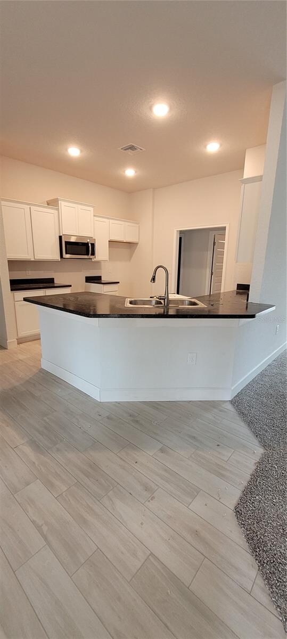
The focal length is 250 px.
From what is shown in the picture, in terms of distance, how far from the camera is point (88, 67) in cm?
206

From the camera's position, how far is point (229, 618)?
0.95 meters

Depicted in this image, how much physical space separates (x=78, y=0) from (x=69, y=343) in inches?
96.6

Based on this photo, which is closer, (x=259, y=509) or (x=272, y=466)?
(x=259, y=509)

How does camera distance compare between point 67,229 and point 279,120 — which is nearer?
point 279,120

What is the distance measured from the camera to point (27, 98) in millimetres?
2459

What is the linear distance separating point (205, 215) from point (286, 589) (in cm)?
490

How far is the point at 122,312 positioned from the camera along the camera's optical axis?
202 cm

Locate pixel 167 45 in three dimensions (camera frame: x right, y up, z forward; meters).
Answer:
(0.18, 2.01, 1.86)

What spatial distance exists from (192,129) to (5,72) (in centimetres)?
195

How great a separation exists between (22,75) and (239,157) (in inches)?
118

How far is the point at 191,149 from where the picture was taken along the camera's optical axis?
3553mm

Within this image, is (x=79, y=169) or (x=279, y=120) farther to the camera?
(x=79, y=169)

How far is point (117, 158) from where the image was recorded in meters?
3.89

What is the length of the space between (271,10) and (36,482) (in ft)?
10.7

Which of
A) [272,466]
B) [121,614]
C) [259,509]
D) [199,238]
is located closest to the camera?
[121,614]

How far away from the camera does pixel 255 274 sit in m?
2.66

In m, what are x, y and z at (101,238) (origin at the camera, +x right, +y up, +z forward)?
(-0.84, 1.63, 5.10)

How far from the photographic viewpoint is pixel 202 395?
239 cm

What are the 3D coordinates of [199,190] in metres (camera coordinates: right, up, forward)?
(1.07, 2.47, 4.83)

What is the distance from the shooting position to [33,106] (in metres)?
2.59

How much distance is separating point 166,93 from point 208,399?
2.92 metres

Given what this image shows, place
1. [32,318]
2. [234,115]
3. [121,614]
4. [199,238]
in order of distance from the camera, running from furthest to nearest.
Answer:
1. [199,238]
2. [32,318]
3. [234,115]
4. [121,614]
